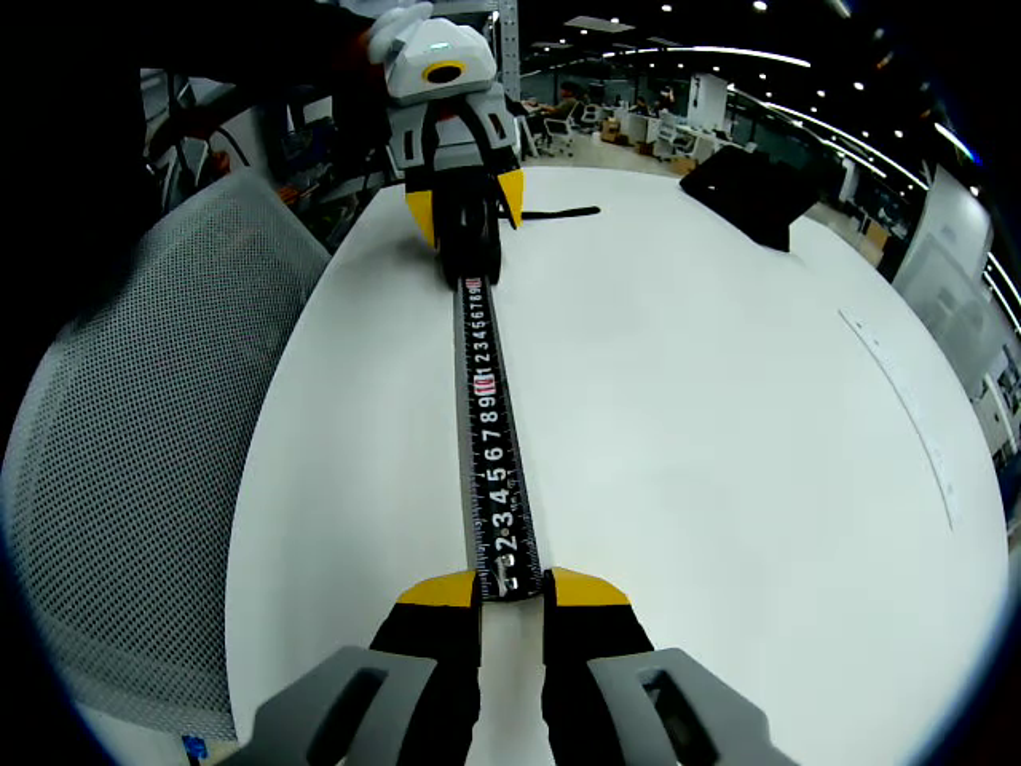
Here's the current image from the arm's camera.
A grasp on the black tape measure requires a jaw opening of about 2.4 cm.
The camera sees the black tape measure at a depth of 11.7 cm.
